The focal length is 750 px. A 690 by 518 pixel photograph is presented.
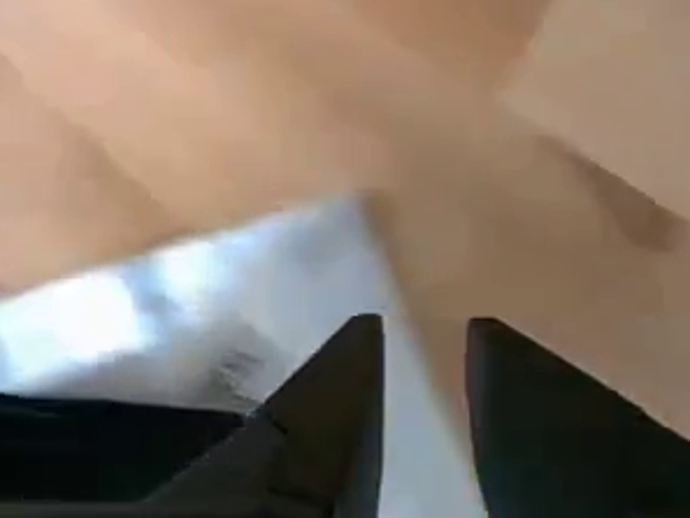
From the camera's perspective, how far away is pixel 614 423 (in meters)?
0.071

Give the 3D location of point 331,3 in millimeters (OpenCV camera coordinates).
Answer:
(-4, -73, 210)

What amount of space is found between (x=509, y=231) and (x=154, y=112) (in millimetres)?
135

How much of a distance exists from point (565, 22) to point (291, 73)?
8.3 centimetres

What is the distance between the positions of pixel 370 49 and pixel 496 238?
2.46 inches

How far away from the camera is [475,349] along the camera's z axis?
101 mm

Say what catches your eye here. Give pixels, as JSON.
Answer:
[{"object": "napkin", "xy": [82, 342]}]

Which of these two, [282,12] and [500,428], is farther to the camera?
[282,12]

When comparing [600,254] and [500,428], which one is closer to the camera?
[500,428]

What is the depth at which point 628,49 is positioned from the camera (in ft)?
0.541

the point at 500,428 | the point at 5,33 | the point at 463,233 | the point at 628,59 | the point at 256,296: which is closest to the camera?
the point at 500,428

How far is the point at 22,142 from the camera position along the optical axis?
0.997 feet

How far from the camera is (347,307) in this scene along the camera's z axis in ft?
0.706

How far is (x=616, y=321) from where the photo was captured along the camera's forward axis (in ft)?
0.571

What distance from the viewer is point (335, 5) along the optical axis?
8.24 inches

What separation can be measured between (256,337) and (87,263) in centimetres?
8.9

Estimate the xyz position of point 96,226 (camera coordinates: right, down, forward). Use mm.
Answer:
(-92, -12, 282)

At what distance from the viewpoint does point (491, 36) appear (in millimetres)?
183
